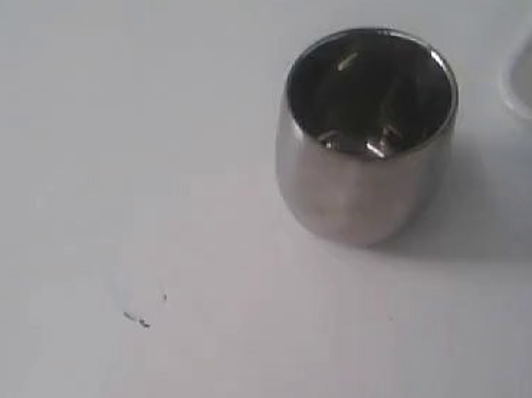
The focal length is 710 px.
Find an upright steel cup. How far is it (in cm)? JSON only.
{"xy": [367, 134], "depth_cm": 32.9}
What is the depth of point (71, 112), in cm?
37.4
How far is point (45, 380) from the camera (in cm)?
30.4
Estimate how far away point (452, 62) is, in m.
0.378
